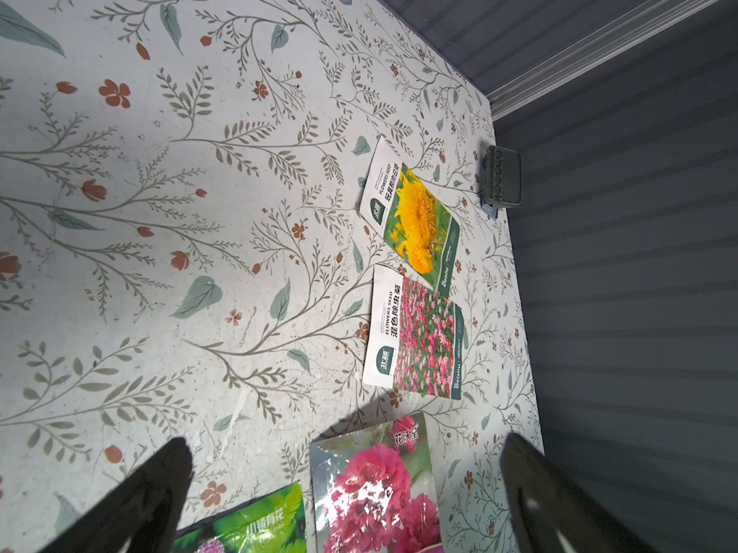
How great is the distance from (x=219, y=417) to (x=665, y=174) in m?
0.682

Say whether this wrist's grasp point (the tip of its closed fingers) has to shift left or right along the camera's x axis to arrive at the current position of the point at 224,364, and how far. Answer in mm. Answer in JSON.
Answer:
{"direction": "left", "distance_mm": 88}

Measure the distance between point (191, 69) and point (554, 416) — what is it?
2.388 ft

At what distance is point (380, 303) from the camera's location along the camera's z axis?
31.4 cm

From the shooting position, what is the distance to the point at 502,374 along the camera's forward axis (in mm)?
497

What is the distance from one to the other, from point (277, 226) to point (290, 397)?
12.5 centimetres

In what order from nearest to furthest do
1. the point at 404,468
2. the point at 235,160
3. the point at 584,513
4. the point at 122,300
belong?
the point at 584,513
the point at 122,300
the point at 235,160
the point at 404,468

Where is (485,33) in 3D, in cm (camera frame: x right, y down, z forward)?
(18.9, -37.5, 53.2)

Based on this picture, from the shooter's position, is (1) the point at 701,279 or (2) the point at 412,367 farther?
(1) the point at 701,279

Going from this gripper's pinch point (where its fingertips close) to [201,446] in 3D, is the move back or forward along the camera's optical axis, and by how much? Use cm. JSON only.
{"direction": "forward", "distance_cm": 8.7}

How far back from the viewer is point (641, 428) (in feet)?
1.743

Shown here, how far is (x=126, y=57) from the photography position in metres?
0.181

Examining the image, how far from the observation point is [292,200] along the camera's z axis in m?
0.258

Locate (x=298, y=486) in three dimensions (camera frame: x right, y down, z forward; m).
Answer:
(-0.052, 0.143, 0.222)

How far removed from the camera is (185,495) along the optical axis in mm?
90

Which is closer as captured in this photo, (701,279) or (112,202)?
(112,202)

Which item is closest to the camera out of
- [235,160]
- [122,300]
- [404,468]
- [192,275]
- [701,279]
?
[122,300]

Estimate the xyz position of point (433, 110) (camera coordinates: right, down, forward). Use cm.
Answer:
(9.1, -22.7, 46.3)

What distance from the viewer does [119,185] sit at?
16.9cm

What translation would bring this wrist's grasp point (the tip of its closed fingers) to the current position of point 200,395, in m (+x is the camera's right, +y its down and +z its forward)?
(-0.097, 0.019, 0.090)

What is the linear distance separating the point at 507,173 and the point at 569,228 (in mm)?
178

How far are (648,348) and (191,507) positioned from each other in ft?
2.116

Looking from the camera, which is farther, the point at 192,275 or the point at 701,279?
the point at 701,279

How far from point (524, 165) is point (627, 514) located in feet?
1.943

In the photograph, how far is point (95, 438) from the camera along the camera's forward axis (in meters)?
0.146

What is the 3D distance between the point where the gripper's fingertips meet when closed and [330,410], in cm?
17.0

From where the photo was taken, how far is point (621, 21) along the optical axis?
542 mm
